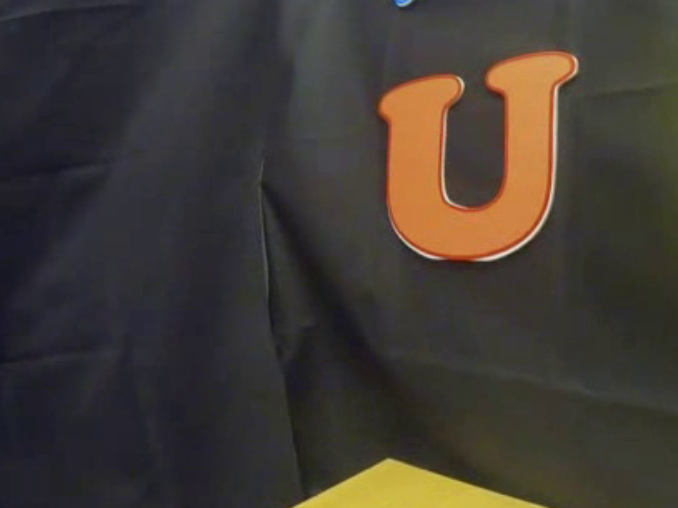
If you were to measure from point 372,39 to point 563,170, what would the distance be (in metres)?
0.453

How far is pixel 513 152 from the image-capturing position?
0.605 m

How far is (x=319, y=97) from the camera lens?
899 millimetres

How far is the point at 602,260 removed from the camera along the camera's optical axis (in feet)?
1.684

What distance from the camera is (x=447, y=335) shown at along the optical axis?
2.281 ft

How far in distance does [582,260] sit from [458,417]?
0.312m

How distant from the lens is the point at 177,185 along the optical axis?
36.77 inches

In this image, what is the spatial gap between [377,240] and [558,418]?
39.5 centimetres

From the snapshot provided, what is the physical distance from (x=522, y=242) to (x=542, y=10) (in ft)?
1.125

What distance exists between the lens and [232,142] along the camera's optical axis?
0.961 metres

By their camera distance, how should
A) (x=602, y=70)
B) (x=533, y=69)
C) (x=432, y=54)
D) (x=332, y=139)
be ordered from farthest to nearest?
(x=332, y=139) → (x=432, y=54) → (x=533, y=69) → (x=602, y=70)

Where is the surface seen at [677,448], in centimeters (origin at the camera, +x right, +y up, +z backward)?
(35.0, -22.2, -43.9)

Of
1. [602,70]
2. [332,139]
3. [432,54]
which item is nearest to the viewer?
[602,70]

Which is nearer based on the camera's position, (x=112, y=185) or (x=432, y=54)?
(x=432, y=54)

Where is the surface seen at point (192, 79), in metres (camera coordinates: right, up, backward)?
(-0.293, 0.381, -0.937)

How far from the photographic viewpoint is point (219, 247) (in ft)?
3.128

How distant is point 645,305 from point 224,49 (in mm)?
884

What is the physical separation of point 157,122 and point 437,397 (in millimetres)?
734

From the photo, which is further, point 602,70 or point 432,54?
point 432,54

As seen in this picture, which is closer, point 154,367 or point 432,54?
point 432,54

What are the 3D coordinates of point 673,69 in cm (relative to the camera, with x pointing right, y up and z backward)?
(30.9, 24.1, -44.4)

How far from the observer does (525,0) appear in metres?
0.597

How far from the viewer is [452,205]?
687 mm
